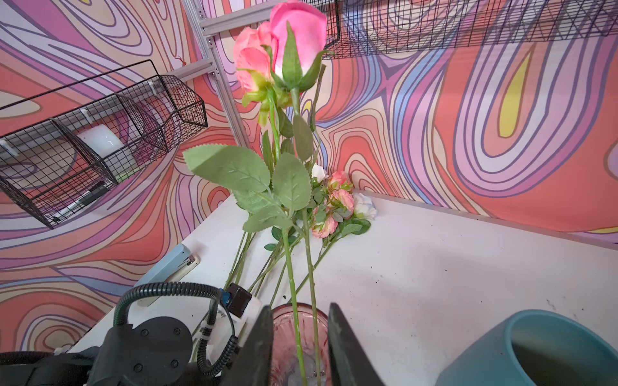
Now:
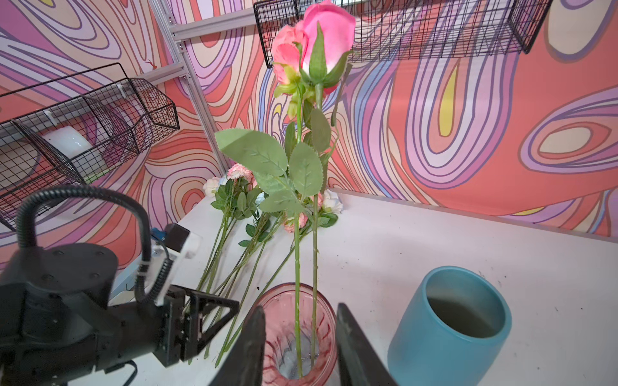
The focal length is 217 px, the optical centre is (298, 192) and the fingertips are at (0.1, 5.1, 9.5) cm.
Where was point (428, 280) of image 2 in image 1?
[513, 325]
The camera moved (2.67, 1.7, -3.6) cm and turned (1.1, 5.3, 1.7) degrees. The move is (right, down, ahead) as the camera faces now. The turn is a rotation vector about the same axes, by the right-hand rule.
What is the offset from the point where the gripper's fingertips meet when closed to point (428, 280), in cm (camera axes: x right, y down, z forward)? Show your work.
Match in image 1: (513, 325)
Lens distortion: small
With the camera's turn undone = (513, 325) rotated by (-1.1, -5.3, -1.7) degrees = (482, 314)
Disparity in x = 482 - 428 = 54 px
Pixels from centre = 482 - 298 = 184 px
Depth = (focal length · move right - pixels from centre · move ahead) / disparity = (217 · 2.67 - 184 · (-3.6)) / 54 = (579.39 - (-662.4)) / 54 = 1241.79 / 54 = 23.0 cm
Right of the camera ≈ 13.9 cm
Down from the camera ≈ 8.8 cm
From the fingertips = (right, down, depth) - fingertips = (13.9, 8.8, 23.0) - (0.1, 5.1, 9.5) = (13.8, 3.7, 13.5) cm
Between the fingers? no
